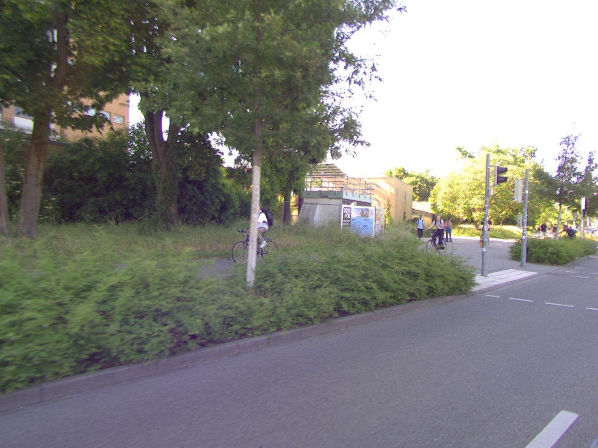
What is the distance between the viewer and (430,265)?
8256 mm

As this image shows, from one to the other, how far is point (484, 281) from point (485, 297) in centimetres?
245

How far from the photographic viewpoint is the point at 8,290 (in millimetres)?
3843

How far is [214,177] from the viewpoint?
24.1 m

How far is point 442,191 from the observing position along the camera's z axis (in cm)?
3978

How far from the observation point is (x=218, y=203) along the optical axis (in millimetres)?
25025

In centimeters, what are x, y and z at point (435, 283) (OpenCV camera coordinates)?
(259, 109, 782)

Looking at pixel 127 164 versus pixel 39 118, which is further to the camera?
pixel 127 164

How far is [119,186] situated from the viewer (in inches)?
867

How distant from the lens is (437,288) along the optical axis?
7.91 metres

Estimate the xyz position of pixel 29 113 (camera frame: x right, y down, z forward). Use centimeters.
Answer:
(-675, -265, 1010)

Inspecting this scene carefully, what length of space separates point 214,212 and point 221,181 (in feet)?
6.96

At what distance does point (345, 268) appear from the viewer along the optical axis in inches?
283

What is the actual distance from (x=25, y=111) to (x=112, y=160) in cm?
1143

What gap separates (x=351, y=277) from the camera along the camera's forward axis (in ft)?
22.0

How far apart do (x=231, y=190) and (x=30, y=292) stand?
72.0 ft

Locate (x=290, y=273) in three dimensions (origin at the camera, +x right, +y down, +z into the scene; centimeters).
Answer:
(-14, 76, 651)

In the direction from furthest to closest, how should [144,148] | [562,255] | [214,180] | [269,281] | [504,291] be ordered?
[214,180] → [144,148] → [562,255] → [504,291] → [269,281]

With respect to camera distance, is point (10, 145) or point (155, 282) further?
point (10, 145)

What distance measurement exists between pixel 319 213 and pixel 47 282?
64.2 ft

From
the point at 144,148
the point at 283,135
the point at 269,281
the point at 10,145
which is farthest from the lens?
the point at 144,148

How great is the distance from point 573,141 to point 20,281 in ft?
73.5

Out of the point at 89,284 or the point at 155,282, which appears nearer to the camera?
the point at 89,284
